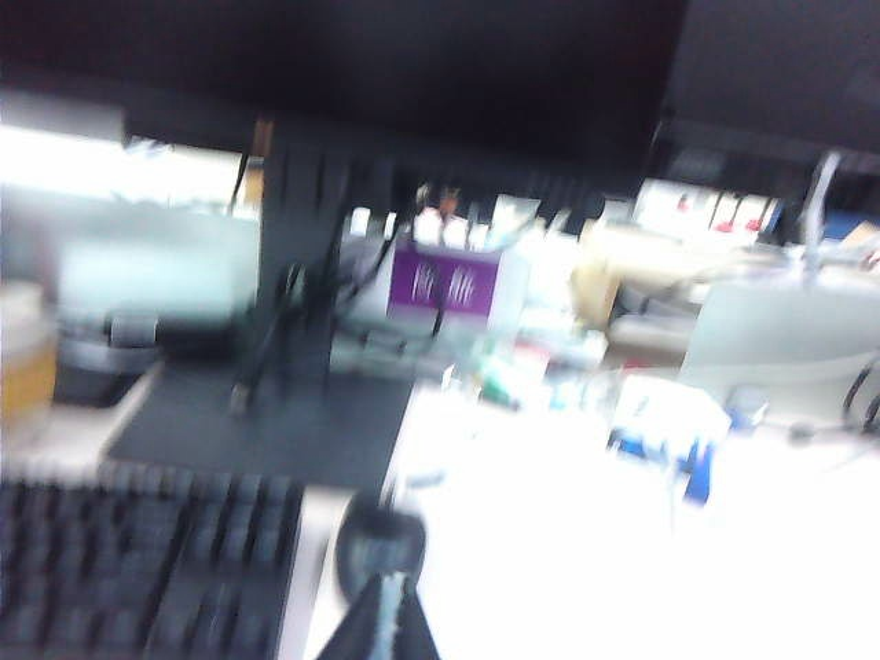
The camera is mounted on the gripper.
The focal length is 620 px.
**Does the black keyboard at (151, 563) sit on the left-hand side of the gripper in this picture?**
yes

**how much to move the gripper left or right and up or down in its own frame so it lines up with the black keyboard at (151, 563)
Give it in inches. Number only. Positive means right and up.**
(-6.6, -8.5)

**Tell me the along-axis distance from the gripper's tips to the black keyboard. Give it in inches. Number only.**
7.4

